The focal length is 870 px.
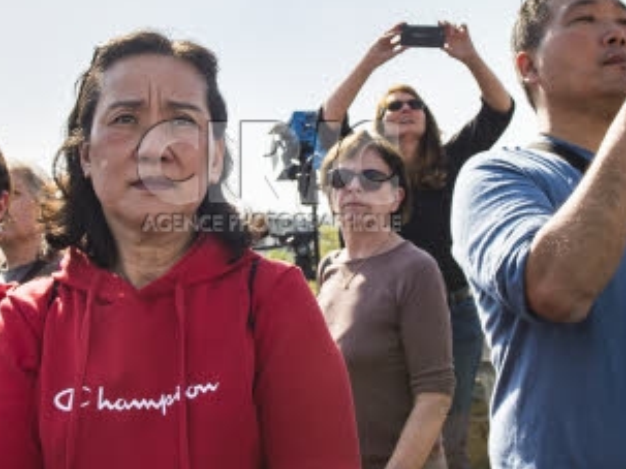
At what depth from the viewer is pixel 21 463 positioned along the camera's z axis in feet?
5.75

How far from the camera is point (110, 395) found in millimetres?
1694

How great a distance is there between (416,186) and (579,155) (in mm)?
2452

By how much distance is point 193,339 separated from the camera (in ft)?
5.74

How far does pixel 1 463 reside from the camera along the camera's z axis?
5.69 ft

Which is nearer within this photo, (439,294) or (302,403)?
(302,403)

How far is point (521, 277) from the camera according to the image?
1.97 metres

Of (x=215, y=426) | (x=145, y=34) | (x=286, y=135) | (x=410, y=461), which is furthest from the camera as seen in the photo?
(x=286, y=135)

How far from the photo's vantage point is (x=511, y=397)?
2.18 metres

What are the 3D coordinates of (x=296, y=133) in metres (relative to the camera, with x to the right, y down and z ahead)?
(-0.10, -0.60, 5.18)

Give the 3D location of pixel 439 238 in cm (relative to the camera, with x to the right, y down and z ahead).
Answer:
(67, 2, 472)

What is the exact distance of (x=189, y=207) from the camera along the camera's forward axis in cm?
196

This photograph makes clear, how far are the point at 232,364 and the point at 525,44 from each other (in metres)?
1.35

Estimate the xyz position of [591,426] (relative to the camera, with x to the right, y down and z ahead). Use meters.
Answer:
(0.61, 0.42, 2.00)

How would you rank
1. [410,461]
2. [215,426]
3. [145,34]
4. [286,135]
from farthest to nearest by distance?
[286,135] > [410,461] > [145,34] > [215,426]

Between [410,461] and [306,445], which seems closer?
[306,445]

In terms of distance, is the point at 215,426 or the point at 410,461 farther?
the point at 410,461

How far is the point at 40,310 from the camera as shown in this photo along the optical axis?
6.23 ft

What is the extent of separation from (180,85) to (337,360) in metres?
0.70

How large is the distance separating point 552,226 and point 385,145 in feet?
6.64

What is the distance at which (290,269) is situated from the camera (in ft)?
6.33

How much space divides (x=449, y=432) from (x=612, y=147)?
2.71 m

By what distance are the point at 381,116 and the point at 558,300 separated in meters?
2.93
